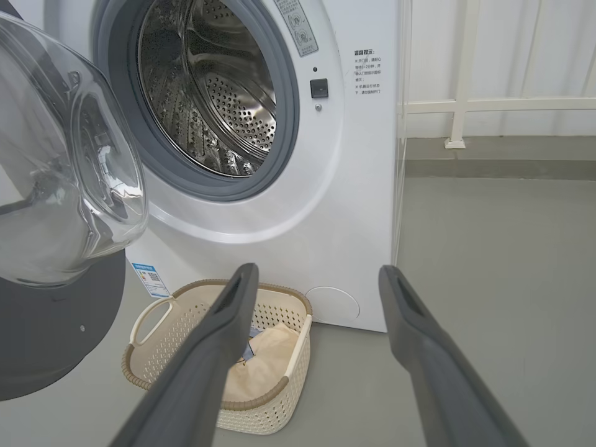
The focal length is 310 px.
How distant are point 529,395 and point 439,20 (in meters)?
1.036

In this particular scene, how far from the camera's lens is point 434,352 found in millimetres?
64

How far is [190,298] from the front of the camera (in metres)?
0.595

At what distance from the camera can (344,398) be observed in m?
0.490

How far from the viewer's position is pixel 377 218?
0.421 m

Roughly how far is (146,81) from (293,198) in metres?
0.312

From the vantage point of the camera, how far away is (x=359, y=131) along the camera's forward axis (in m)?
0.366

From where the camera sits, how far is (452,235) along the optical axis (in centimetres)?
78.5

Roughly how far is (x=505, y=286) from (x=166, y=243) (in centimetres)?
70.2

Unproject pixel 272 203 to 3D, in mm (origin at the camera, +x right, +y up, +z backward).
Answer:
(-40, 32, -495)

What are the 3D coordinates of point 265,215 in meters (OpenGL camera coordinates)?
(-0.054, 0.013, -0.514)

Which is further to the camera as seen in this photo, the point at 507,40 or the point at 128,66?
the point at 507,40

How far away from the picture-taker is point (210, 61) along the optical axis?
655 mm

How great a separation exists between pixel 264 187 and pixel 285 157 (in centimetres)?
7.4

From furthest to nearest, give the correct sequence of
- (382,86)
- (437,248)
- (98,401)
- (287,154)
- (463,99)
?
(463,99)
(437,248)
(98,401)
(287,154)
(382,86)

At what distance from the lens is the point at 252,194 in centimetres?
50.6

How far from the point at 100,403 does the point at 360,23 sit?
720mm

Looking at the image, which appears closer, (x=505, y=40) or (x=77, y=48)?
(x=77, y=48)

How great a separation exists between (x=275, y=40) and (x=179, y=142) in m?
0.284

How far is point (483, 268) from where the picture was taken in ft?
2.209

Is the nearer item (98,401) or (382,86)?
(382,86)

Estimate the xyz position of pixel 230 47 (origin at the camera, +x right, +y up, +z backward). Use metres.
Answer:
(-0.139, 0.366, -0.632)

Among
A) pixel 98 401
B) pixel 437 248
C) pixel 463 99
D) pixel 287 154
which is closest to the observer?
pixel 287 154
